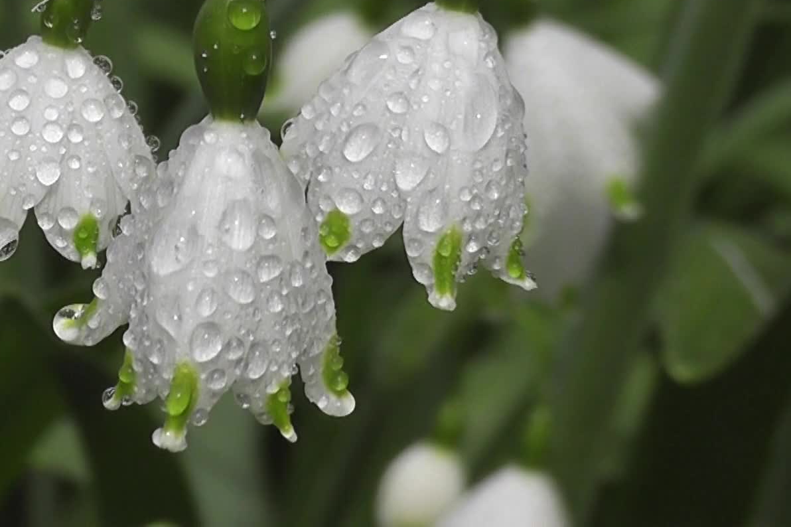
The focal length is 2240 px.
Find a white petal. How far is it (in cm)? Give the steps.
Position in the image: (576, 141)
Endpoints: (571, 281), (576, 31)
Size in the image = sqrt((576 - 571)^2 + (281 - 31)^2) = 250 px
Real size ≈ 1.8 cm
Depth = focal length * real size / size in the image = 2240 * 1.8 / 250 = 16.1 cm
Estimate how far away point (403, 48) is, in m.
0.11
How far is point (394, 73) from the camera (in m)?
0.11
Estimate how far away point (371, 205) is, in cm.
10.9
